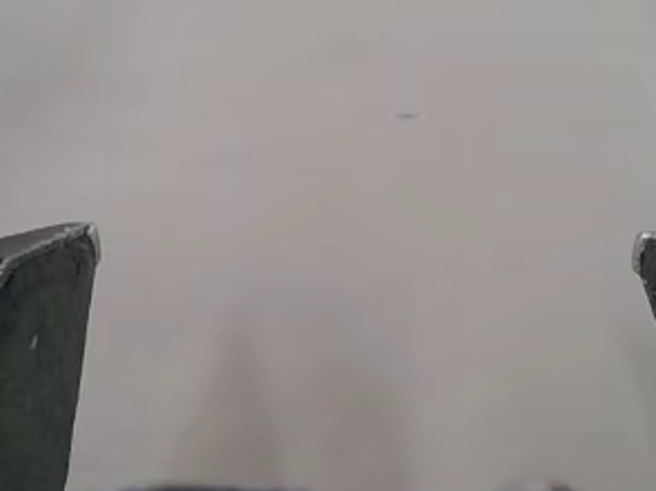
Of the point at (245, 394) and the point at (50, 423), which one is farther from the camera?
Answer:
point at (245, 394)
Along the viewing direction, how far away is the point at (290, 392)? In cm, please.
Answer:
13.2
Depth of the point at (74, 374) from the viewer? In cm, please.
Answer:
9.2
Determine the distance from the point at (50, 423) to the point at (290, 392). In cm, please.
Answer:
5.5
